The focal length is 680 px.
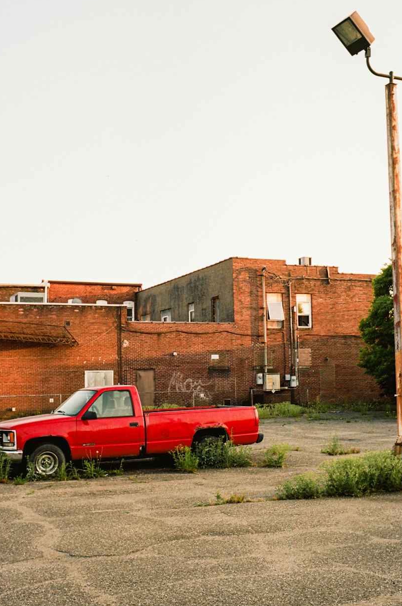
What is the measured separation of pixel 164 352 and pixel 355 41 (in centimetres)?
2492

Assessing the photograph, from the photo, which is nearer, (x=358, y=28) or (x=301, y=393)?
(x=358, y=28)

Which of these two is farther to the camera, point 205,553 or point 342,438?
point 342,438

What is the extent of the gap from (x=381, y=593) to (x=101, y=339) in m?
28.5

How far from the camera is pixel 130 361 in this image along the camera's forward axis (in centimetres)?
3379

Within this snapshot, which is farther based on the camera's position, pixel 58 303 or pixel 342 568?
pixel 58 303

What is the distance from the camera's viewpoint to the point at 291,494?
33.2 feet

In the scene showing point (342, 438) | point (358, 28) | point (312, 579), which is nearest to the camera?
point (312, 579)

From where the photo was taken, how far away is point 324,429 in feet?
76.7

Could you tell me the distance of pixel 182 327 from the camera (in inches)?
1375

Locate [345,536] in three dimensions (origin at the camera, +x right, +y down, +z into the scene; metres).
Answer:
(1.65, 2.67, 7.64)

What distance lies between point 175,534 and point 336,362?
31.4 m

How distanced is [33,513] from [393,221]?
726cm

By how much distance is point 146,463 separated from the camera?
14744 millimetres

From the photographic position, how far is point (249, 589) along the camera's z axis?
19.0ft

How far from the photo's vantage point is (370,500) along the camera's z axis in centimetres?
982

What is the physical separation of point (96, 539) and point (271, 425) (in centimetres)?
1825

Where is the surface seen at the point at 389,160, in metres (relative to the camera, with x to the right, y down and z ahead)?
(3.20, -2.41, 11.51)

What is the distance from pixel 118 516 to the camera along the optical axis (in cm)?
896

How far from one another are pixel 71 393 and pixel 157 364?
454 centimetres

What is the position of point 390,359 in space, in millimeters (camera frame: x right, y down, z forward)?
(8524, 2542, 30330)

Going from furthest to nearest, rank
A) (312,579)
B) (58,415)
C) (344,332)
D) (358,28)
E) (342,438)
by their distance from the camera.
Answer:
1. (344,332)
2. (342,438)
3. (58,415)
4. (358,28)
5. (312,579)

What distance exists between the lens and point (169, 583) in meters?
6.03
